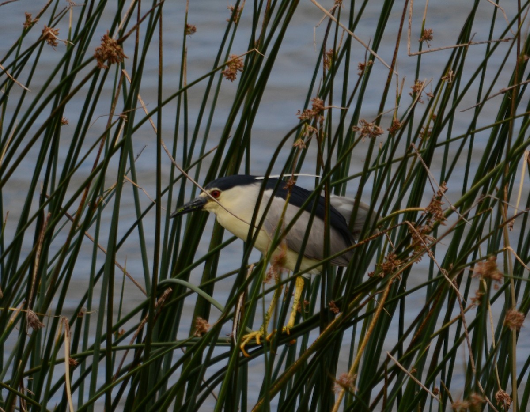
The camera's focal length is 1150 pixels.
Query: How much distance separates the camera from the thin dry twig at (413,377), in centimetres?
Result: Roughly 218.4 cm
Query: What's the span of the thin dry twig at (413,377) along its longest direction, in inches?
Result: Roughly 5.5 in
